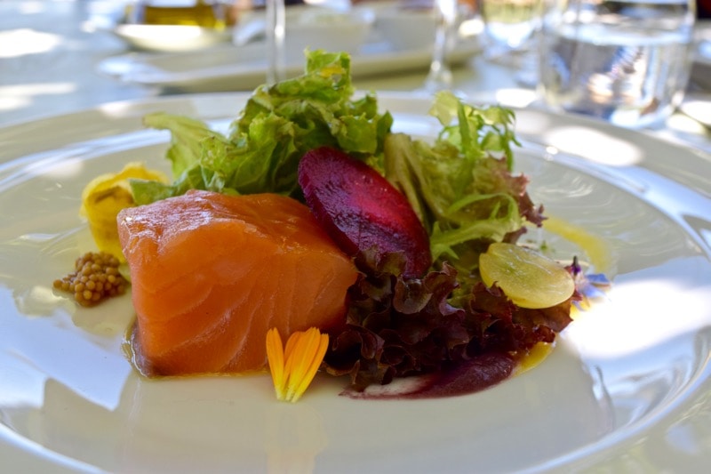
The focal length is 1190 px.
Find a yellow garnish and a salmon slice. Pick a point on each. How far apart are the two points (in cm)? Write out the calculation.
Yellow garnish: pixel (111, 204), depth ~ 43.3 cm
Salmon slice: pixel (227, 279), depth ~ 37.1 cm
Offset in the image plane ~ 5.5 cm
Depth offset = 43.3 - 37.1 = 6.2 cm
Distance = sqrt(offset in the image plane**2 + depth offset**2) = sqrt(5.5**2 + 6.2**2) = 8.3 cm
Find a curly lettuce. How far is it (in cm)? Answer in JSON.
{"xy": [271, 134], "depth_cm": 42.2}
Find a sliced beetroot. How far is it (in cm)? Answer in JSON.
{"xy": [363, 209], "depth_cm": 40.3}
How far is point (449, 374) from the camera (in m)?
0.369
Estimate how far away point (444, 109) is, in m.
0.460
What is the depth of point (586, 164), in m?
0.493
